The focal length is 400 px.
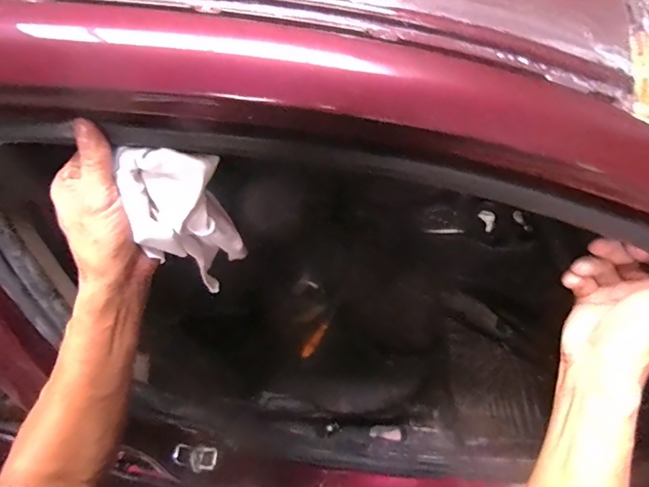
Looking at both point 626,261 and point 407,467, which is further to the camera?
point 407,467

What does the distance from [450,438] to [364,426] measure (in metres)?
0.228

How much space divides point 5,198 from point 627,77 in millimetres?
760

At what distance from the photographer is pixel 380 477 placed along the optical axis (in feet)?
3.352

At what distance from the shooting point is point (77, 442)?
1.185ft

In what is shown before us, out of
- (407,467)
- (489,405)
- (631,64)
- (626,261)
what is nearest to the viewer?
(631,64)

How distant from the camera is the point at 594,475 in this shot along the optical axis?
0.307 meters

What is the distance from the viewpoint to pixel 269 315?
1111mm

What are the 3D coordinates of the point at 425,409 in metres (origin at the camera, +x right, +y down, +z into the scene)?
(0.263, 0.433, 1.041)

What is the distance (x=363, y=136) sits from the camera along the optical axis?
0.292 m

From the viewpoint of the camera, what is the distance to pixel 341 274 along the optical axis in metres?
1.122

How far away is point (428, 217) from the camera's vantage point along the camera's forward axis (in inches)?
47.61

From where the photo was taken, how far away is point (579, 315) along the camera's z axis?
1.162ft

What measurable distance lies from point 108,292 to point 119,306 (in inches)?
0.83

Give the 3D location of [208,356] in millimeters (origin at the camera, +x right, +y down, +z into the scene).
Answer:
(-306, 297, 1057)

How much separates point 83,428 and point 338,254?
2.749 feet

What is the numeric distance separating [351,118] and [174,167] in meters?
0.145

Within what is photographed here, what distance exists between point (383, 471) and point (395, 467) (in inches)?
1.27

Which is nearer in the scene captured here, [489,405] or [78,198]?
[78,198]

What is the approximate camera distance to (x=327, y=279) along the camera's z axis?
1128 millimetres

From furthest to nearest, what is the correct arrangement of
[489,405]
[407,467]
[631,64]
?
[489,405]
[407,467]
[631,64]

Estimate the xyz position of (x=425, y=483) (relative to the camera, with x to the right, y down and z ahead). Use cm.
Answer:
(25.4, 60.7, 101.4)
